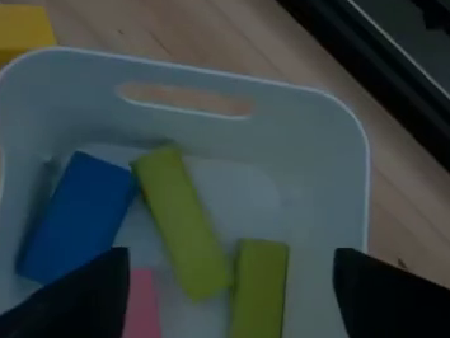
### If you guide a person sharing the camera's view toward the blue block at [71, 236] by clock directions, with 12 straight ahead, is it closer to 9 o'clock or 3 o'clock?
9 o'clock

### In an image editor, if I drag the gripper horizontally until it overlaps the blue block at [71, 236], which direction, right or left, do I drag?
left

